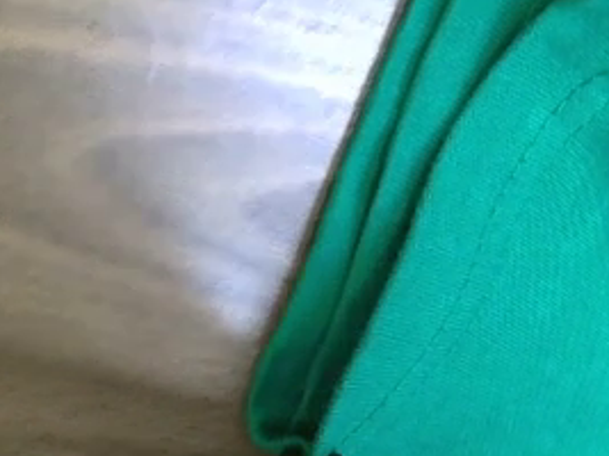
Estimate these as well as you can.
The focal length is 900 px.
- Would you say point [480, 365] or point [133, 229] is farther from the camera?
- Point [480, 365].
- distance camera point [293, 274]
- 14.0 centimeters.
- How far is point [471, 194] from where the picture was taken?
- 14.7 centimeters.
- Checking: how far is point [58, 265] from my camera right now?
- 12.6 centimeters.
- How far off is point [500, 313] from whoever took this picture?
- 15.6 centimeters.
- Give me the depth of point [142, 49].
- 12.2 centimeters.
